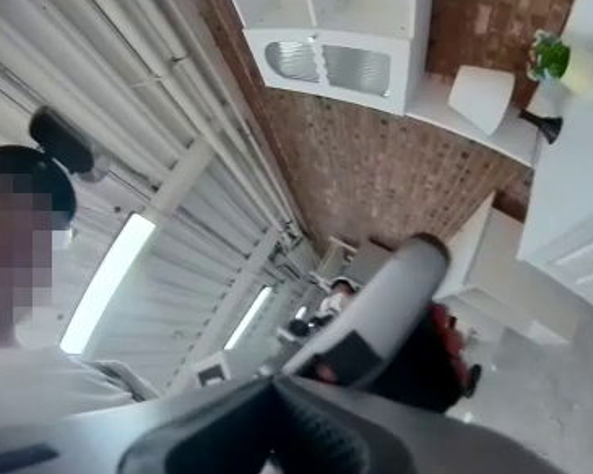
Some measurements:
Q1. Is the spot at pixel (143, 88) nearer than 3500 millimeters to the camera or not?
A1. Yes.

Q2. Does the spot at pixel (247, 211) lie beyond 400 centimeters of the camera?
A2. No.

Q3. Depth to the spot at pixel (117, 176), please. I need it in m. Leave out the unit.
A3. 1.575

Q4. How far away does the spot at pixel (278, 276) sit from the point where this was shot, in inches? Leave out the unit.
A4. 180.5

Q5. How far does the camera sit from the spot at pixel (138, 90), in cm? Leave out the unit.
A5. 144.2

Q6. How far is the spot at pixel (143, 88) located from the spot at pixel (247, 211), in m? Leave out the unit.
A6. 1.936

